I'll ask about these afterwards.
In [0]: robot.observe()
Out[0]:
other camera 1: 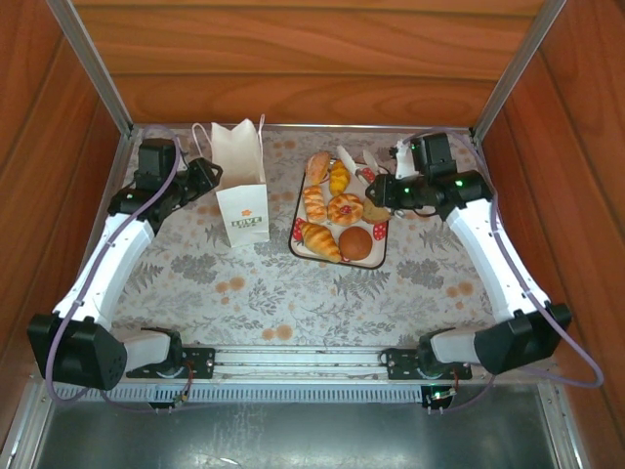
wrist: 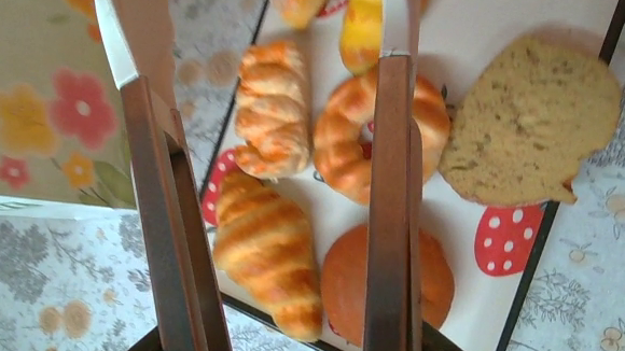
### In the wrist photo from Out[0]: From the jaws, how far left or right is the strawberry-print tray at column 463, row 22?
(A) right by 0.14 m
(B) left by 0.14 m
(A) right by 0.14 m

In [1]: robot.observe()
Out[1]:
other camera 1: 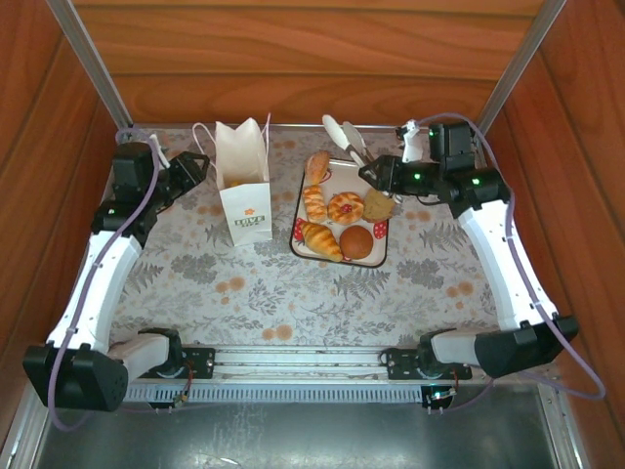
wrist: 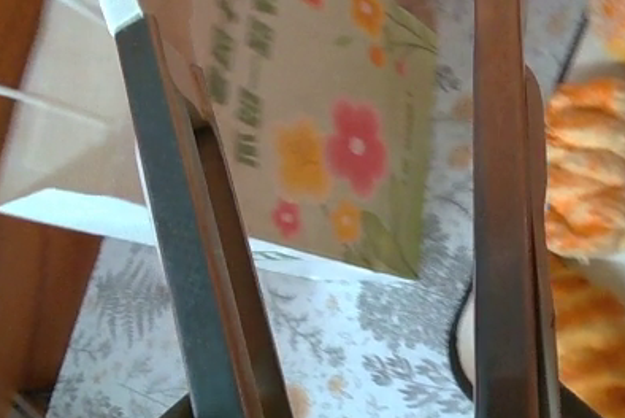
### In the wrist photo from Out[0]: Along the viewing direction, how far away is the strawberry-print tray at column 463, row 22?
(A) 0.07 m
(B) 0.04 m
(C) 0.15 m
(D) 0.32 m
(D) 0.32 m

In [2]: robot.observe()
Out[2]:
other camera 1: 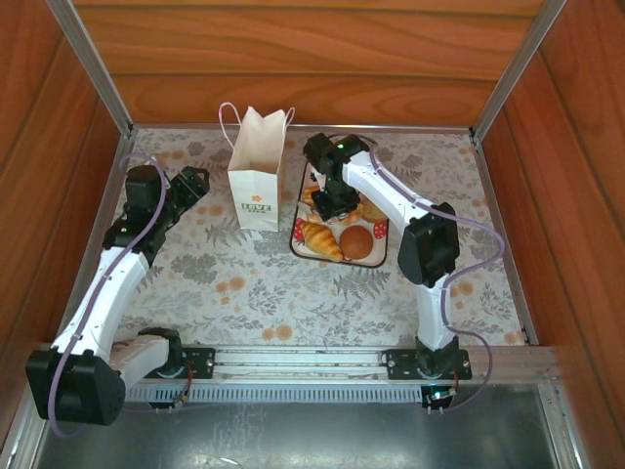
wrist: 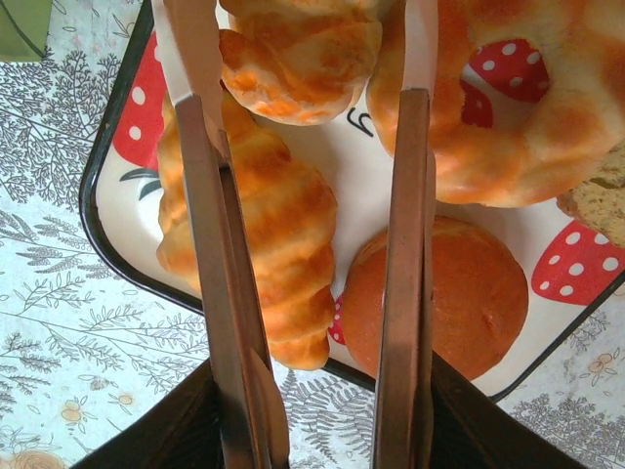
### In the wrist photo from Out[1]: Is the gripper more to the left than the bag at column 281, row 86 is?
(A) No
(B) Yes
(A) No

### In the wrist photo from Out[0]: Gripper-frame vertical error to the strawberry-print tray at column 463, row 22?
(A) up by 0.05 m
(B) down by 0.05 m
(A) up by 0.05 m

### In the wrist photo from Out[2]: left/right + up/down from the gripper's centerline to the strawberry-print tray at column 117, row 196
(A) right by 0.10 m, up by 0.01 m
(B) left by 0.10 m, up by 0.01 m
(B) left by 0.10 m, up by 0.01 m

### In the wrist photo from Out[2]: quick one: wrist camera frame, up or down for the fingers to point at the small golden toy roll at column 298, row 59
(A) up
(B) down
(A) up

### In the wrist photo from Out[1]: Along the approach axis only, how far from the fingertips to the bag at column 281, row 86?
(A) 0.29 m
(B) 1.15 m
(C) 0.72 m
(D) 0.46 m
(A) 0.29 m

